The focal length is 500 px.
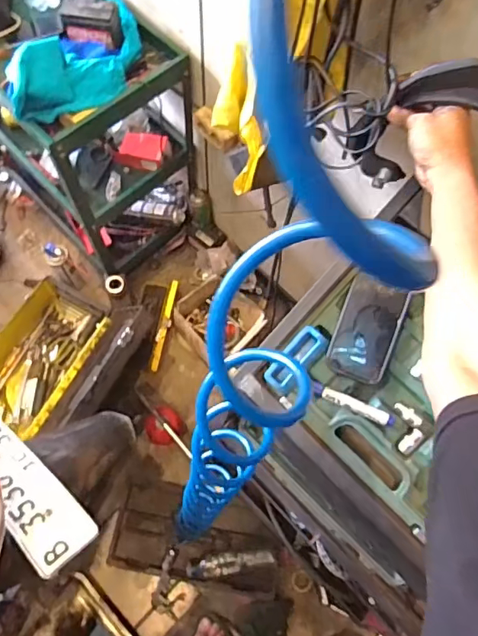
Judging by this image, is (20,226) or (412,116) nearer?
(412,116)

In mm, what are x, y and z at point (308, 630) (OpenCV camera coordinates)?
(178, 803, 1375)

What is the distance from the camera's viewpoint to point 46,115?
962 millimetres

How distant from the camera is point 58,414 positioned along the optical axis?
1350mm

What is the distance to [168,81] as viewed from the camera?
1058mm

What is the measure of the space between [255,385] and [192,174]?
936 mm

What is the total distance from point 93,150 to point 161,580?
3.893 ft

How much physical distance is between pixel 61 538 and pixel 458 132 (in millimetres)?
793

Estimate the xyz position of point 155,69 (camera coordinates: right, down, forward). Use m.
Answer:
(-0.189, -0.560, 1.063)

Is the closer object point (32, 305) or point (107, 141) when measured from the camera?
point (107, 141)

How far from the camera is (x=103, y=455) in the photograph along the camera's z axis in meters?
1.01

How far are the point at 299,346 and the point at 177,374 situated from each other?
0.89 metres

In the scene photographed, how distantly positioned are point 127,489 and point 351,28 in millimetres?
1279

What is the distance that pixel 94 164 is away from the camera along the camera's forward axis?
4.529 ft

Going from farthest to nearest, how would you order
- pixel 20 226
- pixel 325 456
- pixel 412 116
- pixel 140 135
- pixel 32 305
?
pixel 20 226 → pixel 32 305 → pixel 140 135 → pixel 325 456 → pixel 412 116

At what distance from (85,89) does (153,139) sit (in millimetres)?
347

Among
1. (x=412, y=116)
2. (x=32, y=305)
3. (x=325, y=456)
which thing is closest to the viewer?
(x=412, y=116)

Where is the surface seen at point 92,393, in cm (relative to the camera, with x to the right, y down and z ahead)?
(-35.0, 17.4, 119.5)

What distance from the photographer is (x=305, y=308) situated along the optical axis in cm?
73.4

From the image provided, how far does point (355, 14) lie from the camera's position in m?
0.60

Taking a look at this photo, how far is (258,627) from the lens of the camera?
1356 millimetres

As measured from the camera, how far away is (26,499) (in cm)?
81.7

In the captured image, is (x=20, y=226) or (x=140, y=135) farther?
(x=20, y=226)
